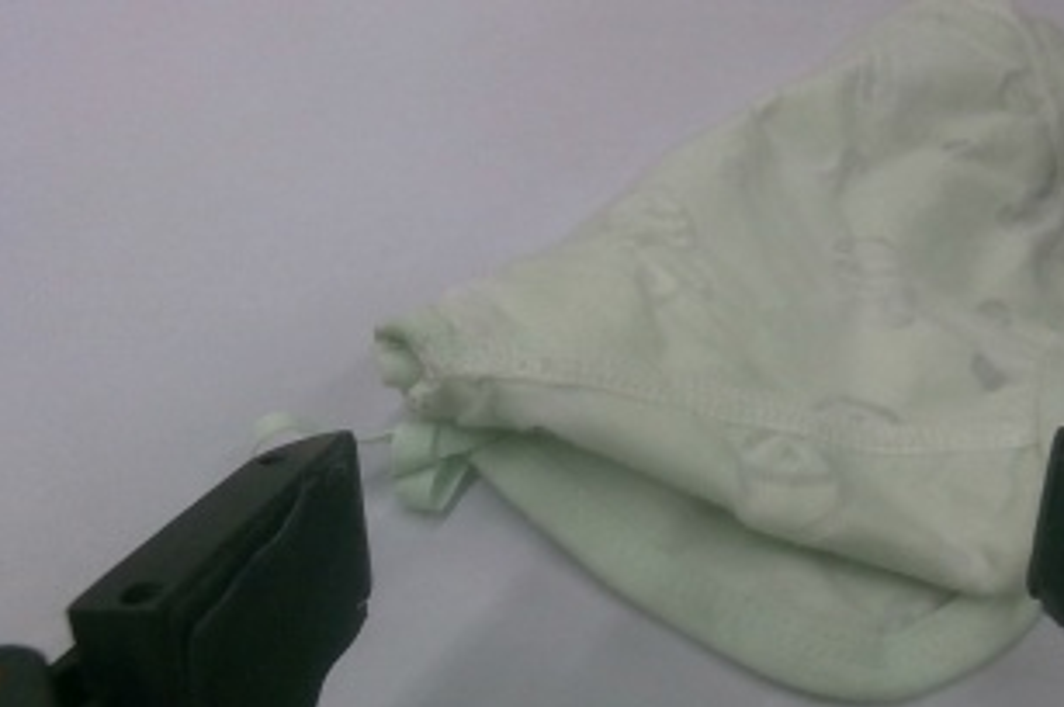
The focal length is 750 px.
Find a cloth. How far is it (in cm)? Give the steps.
Pixel: (823, 348)
Edges: (685, 148), (994, 653)
Span in pixels = √((994 - 685)² + (653 - 148)²) = 592 px
True span ≈ 12.5 cm
Depth = focal length × true span / span in pixels = 750 × 12.5 / 592 = 15.8 cm
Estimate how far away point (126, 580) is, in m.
0.063
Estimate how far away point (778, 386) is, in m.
0.148
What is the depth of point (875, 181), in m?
0.189
